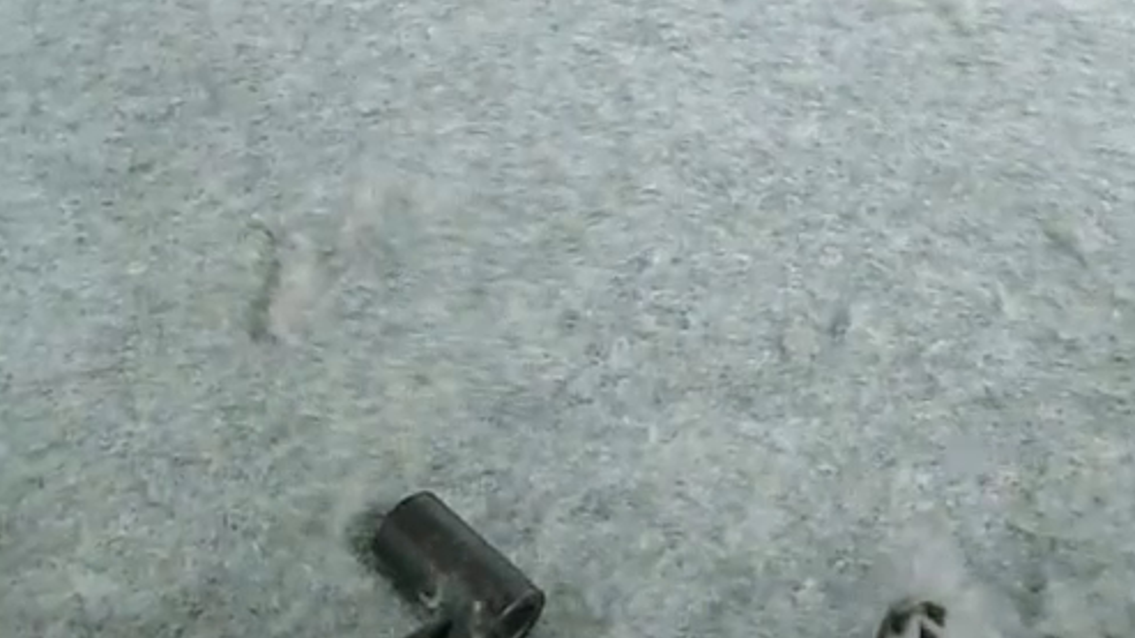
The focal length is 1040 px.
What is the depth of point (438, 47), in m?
0.35
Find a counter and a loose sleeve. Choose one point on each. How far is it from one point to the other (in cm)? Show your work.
Counter: at (843, 266), depth ≈ 28.0 cm
Loose sleeve: at (456, 574), depth ≈ 20.1 cm
Gap in the image plane ≈ 12.4 cm
Depth gap = 28.0 − 20.1 = 7.9 cm
Distance = √(gap in the image plane² + depth gap²) = √(12.4² + 7.9²) = 14.7 cm
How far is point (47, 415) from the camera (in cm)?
24.2
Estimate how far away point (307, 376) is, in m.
0.25
